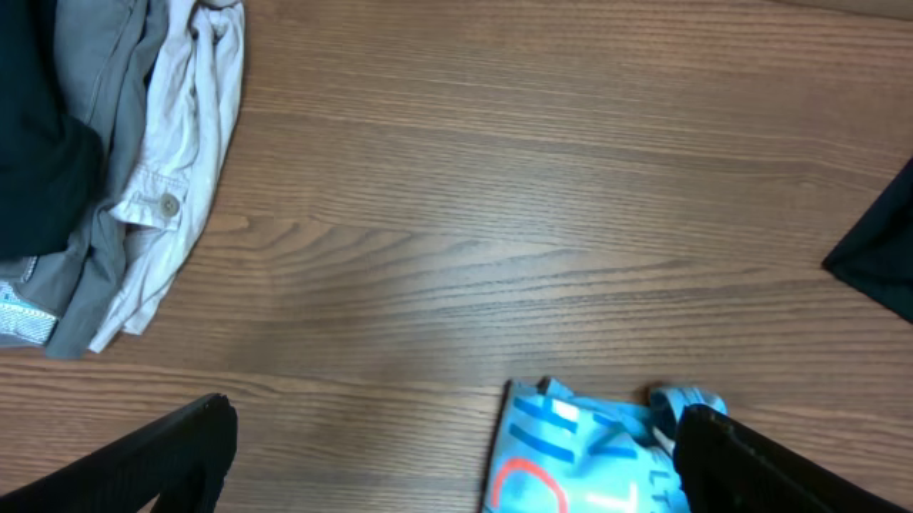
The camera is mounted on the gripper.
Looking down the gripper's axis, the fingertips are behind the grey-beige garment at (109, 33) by 10.0 in.
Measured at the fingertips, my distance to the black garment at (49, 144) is 11.7 in.
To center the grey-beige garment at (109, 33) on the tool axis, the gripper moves 8.7 in to the left and 2.8 in up.
